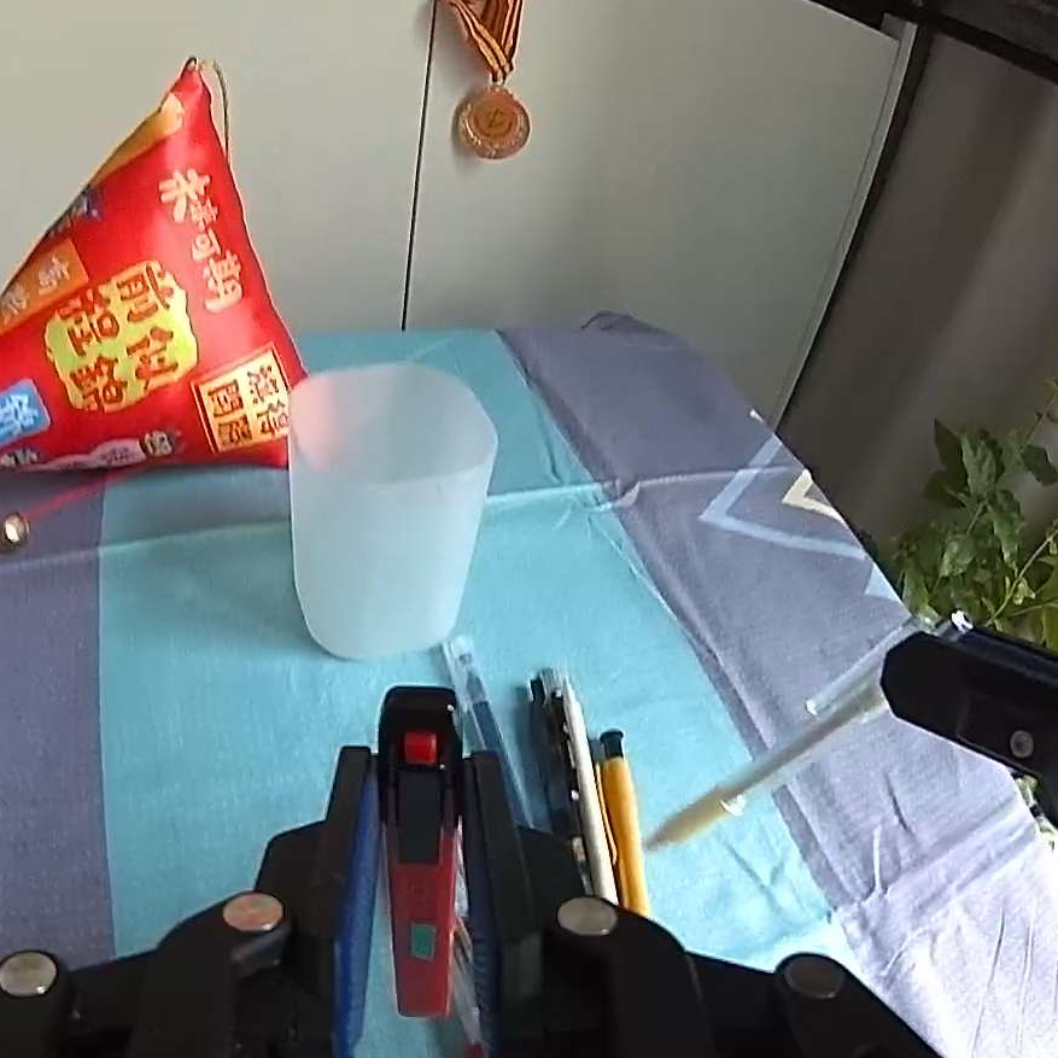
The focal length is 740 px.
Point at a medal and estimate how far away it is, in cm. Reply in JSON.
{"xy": [489, 121], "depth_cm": 53.8}
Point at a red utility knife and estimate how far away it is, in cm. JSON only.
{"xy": [415, 720], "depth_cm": 11.2}
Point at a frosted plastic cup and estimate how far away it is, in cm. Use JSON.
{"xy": [396, 448], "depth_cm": 27.9}
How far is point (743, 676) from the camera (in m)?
0.31
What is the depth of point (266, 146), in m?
0.52
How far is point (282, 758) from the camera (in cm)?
26.1
